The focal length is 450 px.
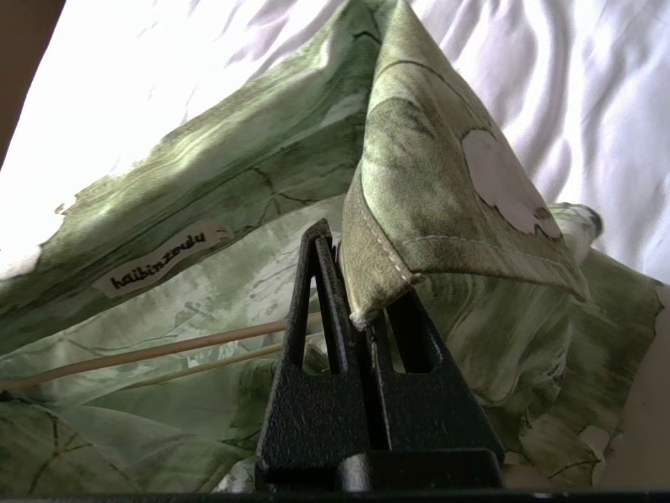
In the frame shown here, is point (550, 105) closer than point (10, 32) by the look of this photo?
Yes

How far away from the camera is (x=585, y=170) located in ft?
1.133

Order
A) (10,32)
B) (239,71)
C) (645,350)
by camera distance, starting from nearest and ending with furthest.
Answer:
1. (645,350)
2. (239,71)
3. (10,32)

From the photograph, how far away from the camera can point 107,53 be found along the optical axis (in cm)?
56.7

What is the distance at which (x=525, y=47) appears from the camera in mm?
369

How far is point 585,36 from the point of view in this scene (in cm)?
35.1

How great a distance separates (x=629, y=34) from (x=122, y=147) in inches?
20.53

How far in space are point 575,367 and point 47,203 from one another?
0.635 meters

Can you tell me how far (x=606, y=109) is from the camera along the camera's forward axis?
0.341 metres

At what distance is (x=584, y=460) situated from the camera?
0.307 m

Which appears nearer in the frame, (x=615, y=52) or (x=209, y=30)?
(x=615, y=52)

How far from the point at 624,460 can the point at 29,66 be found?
179.8 centimetres

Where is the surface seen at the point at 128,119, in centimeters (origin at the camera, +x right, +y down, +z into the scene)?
(-25.8, -16.4, 54.7)

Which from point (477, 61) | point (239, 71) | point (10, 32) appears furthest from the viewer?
point (10, 32)

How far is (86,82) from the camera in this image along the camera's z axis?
0.580 meters

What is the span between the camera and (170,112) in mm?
520

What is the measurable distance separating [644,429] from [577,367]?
55mm

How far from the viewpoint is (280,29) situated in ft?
1.530

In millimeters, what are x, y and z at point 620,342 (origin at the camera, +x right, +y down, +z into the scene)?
(192, 62, 313)

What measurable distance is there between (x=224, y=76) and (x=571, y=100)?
1.119ft

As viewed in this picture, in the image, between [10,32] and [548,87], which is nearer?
[548,87]

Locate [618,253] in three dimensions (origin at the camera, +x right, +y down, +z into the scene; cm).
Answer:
(20.4, 0.2, 33.7)

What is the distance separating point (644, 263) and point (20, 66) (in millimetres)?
1757
